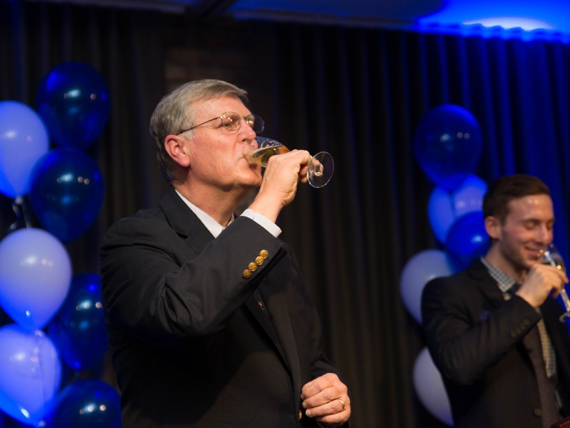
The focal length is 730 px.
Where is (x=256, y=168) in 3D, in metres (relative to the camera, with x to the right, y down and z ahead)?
(-0.08, -0.12, 1.98)

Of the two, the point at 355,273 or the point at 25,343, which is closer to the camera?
the point at 25,343

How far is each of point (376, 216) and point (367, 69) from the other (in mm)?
856

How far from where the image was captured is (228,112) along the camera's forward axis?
2.00 meters

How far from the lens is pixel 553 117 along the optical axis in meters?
4.71

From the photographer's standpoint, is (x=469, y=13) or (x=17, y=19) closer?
(x=17, y=19)

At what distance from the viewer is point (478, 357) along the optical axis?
2.48 metres

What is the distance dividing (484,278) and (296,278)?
1053 mm

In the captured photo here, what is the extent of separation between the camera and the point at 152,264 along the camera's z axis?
164 cm

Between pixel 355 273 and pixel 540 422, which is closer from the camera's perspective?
pixel 540 422

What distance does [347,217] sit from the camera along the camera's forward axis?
13.6ft

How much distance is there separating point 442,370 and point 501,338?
0.80 ft

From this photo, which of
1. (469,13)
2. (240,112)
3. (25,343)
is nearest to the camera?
(240,112)

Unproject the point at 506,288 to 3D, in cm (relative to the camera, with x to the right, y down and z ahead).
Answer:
(83, 28, 278)

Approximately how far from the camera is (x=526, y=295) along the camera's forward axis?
2.51 meters

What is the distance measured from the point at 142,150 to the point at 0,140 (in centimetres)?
79

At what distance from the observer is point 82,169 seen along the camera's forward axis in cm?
319

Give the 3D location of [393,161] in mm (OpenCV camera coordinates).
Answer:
(626, -306, 4257)

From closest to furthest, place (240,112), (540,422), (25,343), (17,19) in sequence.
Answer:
(240,112)
(540,422)
(25,343)
(17,19)

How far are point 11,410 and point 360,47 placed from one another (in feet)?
8.80

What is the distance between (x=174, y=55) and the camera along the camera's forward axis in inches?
158

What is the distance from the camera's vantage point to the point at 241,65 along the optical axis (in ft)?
13.6

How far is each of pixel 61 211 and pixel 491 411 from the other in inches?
75.5
